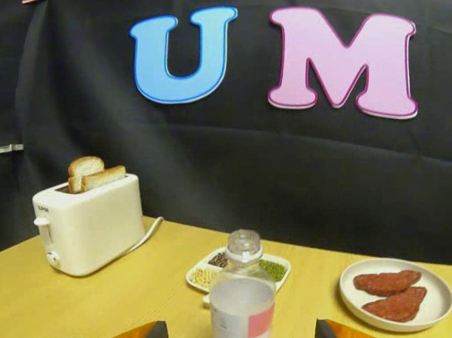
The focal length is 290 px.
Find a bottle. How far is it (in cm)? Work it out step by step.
Position in the image: (242, 312)
Edge pixels: (209, 300), (273, 307)
Apparent span = sqrt((273 - 209)**2 + (307 - 300)**2) = 64 px
Physical span ~ 5.4 cm
Distance = focal length * physical span / apparent span = 290 * 5.4 / 64 = 24.5 cm
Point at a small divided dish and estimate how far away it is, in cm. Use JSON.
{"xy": [203, 271], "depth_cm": 49.6}
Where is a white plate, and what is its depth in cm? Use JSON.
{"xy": [433, 303], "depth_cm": 37.7}
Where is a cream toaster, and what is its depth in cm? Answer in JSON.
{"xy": [89, 226], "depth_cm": 46.0}
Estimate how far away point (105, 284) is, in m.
0.455
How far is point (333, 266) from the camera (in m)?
0.513
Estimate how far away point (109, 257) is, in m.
0.519
